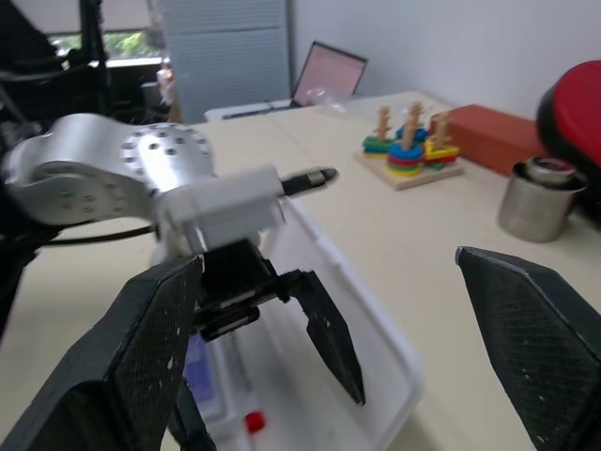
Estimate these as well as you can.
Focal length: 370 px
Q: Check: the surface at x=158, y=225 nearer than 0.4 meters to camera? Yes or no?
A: yes
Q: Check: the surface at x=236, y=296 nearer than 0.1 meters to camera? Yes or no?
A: no
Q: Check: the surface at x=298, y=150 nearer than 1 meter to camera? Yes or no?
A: yes
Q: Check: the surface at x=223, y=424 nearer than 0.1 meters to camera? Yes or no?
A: no
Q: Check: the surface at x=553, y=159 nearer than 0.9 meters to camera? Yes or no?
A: yes
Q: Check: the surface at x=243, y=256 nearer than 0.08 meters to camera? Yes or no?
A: no
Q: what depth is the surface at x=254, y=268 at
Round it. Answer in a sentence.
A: The range from the camera to the surface at x=254, y=268 is 0.20 meters.
